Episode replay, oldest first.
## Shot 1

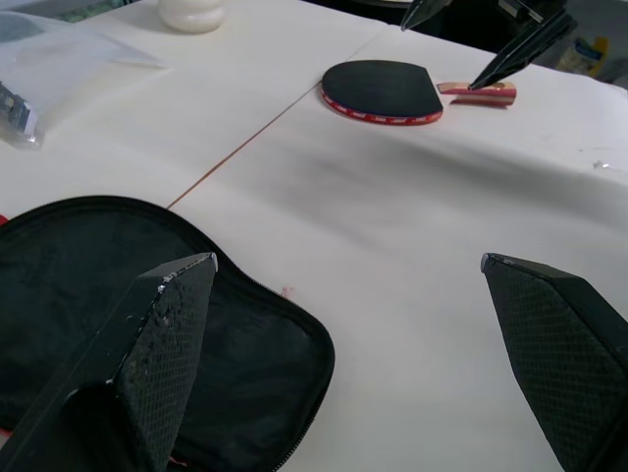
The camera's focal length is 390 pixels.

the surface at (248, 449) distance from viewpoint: 8 inches
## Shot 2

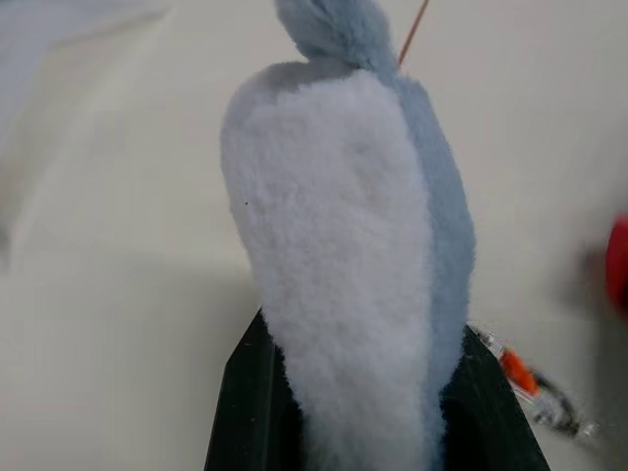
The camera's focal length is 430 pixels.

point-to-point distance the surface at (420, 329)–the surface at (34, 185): 10 inches
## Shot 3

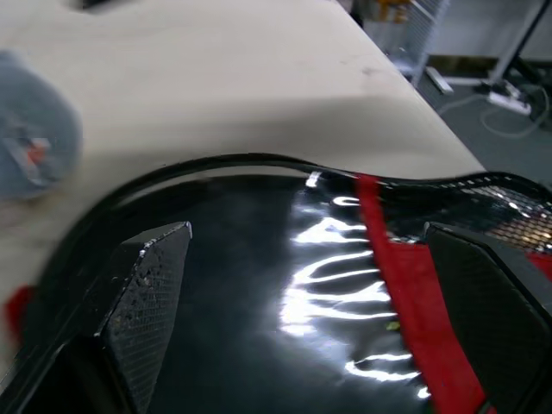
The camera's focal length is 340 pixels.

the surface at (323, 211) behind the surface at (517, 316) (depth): 5 inches
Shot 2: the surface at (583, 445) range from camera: 4 inches
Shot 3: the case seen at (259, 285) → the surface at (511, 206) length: 6 inches
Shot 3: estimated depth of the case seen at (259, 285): 6 inches
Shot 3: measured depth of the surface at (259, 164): 8 inches
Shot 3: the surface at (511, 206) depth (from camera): 8 inches
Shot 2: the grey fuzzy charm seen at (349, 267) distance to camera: 2 inches
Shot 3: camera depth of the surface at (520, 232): 8 inches
